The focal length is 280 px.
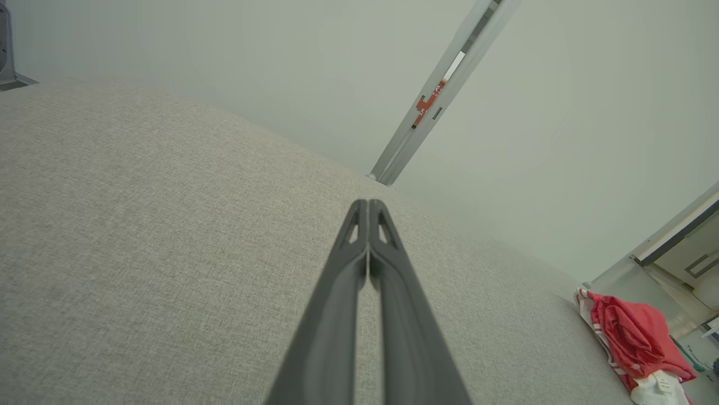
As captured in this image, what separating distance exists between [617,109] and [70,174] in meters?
1.067

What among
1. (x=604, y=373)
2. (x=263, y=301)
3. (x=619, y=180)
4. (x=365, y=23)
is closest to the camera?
(x=263, y=301)

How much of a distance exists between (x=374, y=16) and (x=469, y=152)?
428 millimetres

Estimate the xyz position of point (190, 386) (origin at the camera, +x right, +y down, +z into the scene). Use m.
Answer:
(-0.100, 0.114, 0.156)

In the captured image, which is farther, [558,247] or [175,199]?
[558,247]

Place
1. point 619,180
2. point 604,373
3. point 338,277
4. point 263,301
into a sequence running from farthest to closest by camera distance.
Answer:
point 619,180
point 604,373
point 263,301
point 338,277

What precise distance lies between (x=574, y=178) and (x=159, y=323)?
1019mm

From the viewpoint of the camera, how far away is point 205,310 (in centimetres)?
18.9

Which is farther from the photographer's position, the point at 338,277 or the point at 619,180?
the point at 619,180

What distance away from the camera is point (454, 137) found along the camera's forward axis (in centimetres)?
75.4

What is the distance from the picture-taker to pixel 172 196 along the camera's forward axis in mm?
245

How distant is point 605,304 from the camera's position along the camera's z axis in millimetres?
431

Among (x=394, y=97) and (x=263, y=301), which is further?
(x=394, y=97)

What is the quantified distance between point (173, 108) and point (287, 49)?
37.6cm

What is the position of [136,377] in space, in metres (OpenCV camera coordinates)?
(-0.126, 0.104, 0.147)

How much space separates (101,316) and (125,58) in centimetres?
77.5

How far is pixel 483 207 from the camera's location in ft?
2.860

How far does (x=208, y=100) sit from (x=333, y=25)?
0.375m

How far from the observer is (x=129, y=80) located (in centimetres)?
38.2

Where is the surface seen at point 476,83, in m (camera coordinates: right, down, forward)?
(0.292, -0.274, 0.680)

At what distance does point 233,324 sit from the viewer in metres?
0.190

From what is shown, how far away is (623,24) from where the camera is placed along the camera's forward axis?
0.602 metres

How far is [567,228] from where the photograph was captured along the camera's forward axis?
2.985 feet
